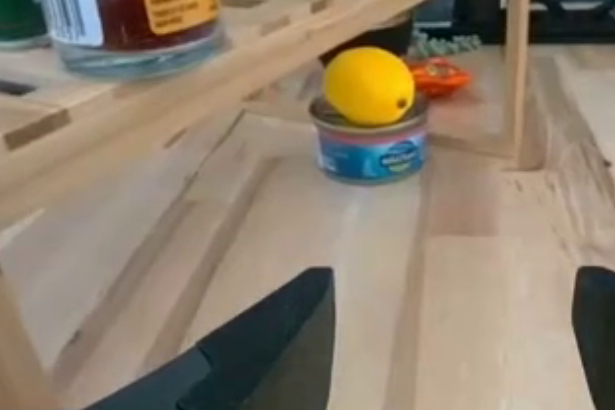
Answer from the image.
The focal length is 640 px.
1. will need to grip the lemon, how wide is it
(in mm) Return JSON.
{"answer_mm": 60}
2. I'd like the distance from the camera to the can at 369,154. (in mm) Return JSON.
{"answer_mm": 433}
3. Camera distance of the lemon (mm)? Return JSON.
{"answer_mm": 415}
